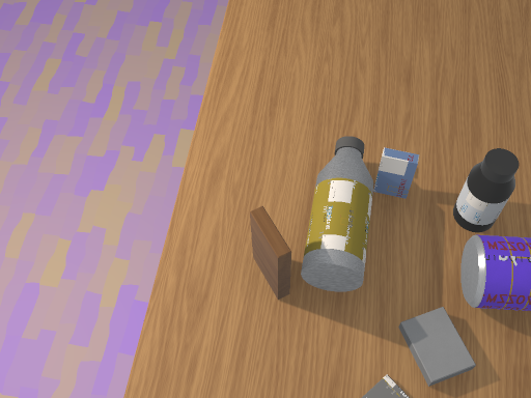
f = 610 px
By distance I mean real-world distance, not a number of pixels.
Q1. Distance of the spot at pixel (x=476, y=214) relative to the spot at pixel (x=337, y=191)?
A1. 13.8 cm

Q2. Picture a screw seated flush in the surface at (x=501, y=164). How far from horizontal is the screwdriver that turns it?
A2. 90°

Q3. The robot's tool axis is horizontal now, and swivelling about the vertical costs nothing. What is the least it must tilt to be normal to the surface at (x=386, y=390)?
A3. 90°

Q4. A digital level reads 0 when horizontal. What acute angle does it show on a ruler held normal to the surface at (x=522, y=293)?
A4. 31°

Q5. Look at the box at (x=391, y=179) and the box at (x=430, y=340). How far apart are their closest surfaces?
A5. 12.6 cm

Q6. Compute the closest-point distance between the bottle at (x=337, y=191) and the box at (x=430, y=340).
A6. 4.8 cm

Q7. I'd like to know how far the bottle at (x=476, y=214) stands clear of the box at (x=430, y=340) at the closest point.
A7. 9.6 cm

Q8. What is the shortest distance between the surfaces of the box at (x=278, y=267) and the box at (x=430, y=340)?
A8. 10.5 cm

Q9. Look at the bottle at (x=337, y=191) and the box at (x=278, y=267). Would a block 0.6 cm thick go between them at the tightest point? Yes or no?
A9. yes

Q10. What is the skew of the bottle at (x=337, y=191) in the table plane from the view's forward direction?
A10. 12°

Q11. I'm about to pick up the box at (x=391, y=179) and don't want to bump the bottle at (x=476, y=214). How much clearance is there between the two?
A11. 4.9 cm

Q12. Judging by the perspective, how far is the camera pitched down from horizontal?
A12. 58°

